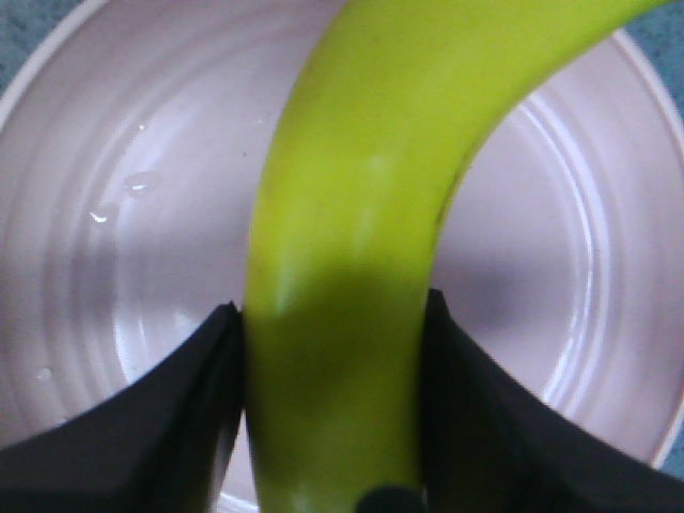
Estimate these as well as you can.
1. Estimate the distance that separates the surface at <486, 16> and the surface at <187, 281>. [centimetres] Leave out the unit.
10.6
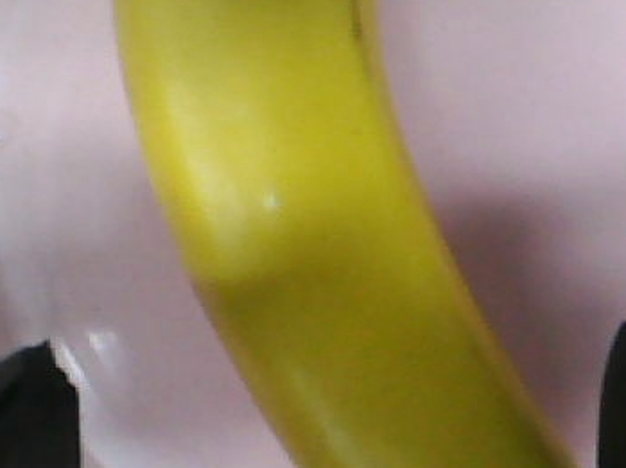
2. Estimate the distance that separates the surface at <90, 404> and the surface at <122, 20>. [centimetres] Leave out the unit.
7.4
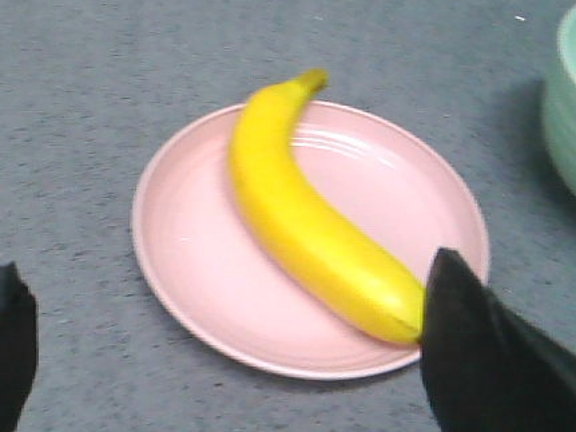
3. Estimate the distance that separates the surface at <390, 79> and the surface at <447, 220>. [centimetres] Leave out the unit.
15.2
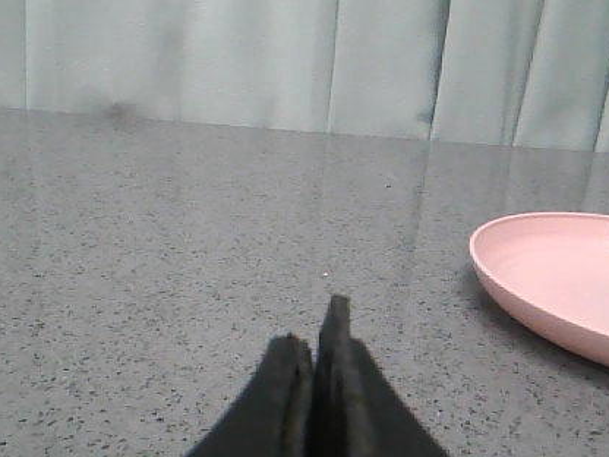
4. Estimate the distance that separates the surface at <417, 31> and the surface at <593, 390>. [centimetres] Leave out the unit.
51.9
